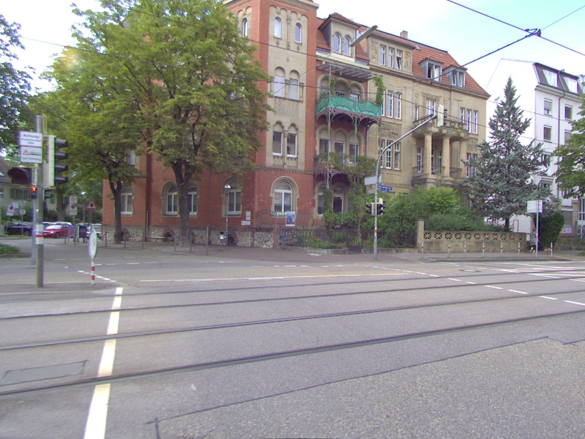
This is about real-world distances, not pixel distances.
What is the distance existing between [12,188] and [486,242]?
206 feet

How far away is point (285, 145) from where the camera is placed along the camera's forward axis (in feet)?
91.5

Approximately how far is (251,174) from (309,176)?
4368 millimetres

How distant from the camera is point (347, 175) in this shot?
2501 centimetres

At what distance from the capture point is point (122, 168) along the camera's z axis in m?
25.4

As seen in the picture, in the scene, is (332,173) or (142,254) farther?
(332,173)

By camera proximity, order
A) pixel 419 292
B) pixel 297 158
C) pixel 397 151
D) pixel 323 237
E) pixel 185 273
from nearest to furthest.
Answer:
1. pixel 419 292
2. pixel 185 273
3. pixel 323 237
4. pixel 297 158
5. pixel 397 151

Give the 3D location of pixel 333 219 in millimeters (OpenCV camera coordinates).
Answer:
(2715, -2, 23948)

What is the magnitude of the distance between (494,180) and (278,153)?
1641 centimetres

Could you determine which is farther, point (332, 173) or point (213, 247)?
point (332, 173)

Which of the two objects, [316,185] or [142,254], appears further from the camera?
[316,185]

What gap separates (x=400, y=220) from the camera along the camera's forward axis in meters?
22.6

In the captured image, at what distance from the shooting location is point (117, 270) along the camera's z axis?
11.1 meters

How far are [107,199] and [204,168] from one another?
9.79 meters

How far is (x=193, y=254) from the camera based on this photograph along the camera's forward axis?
17535 mm

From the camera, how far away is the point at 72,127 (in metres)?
21.0

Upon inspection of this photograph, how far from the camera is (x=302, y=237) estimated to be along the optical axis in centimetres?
2178

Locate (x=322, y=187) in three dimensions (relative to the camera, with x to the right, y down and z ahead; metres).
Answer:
(2.04, -2.06, 24.46)

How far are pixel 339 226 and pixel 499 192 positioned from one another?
12.6 m

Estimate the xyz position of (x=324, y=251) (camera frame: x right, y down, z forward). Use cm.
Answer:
(178, 171, 1979)

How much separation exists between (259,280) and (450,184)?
25.0 meters

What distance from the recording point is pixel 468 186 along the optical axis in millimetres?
28658

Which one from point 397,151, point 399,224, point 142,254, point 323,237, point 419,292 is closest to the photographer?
point 419,292
